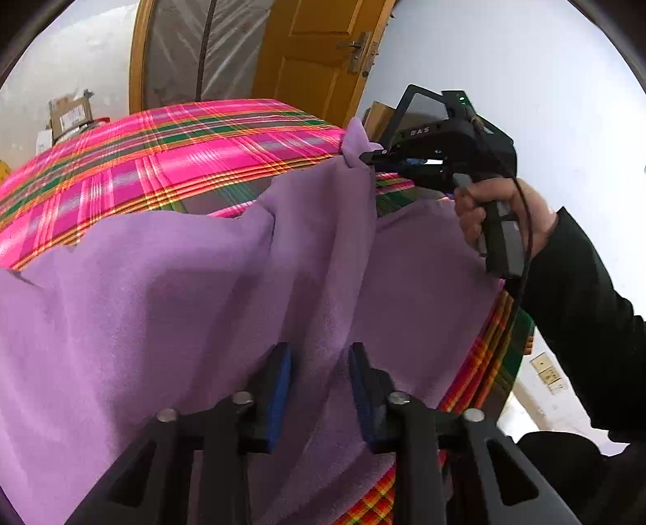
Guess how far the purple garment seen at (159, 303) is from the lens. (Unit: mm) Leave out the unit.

105

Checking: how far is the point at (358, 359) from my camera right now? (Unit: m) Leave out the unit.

0.102

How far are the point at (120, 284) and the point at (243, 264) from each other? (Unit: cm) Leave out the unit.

7.2

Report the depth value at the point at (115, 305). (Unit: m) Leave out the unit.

0.091

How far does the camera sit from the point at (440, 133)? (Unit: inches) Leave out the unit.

7.7

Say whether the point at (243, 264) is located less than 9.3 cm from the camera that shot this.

nope

